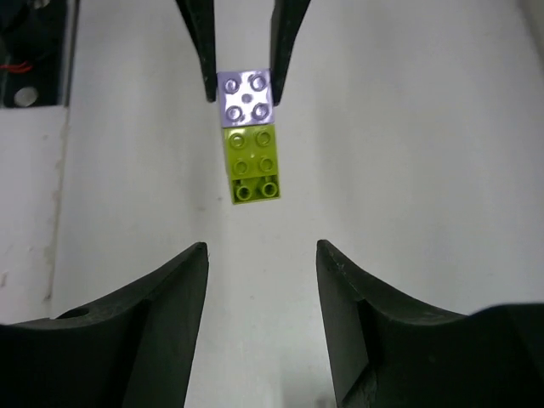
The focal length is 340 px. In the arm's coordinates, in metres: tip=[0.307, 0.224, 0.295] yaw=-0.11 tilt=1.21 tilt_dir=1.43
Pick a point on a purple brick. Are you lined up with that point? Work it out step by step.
Purple brick: pixel (244, 91)
Going straight down, the gripper lands at: (251, 296)
Error right in the image ~ -0.010 m
Error up in the image ~ 0.099 m
Image right, in the arm's axes = (cos(yaw), sin(yaw)) = (cos(-0.11), sin(-0.11)) = (0.994, -0.110)
Image up, in the arm's axes = (-sin(yaw), cos(yaw)) = (0.110, 0.994)
Move = error right * image right + error up * image up = -0.010 * (0.994, -0.110) + 0.099 * (0.110, 0.994) = (0.001, 0.100) m
Target = tip + move = (0.307, 0.224) + (0.001, 0.100) = (0.308, 0.324) m
Length of the move = sqrt(0.001**2 + 0.100**2) = 0.100 m
Lined up (within 0.02 m)? 0.100 >= 0.02, so no
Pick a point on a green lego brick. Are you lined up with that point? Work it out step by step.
Green lego brick: pixel (250, 144)
Going straight down, the gripper lands at: (251, 296)
Error right in the image ~ -0.006 m
Error up in the image ~ 0.072 m
Image right, in the arm's axes = (cos(yaw), sin(yaw)) = (cos(-0.11), sin(-0.11)) = (0.994, -0.110)
Image up, in the arm's axes = (-sin(yaw), cos(yaw)) = (0.110, 0.994)
Move = error right * image right + error up * image up = -0.006 * (0.994, -0.110) + 0.072 * (0.110, 0.994) = (0.002, 0.072) m
Target = tip + move = (0.307, 0.224) + (0.002, 0.072) = (0.309, 0.296) m
Length of the move = sqrt(0.002**2 + 0.072**2) = 0.072 m
Lined up (within 0.02 m)? 0.072 >= 0.02, so no
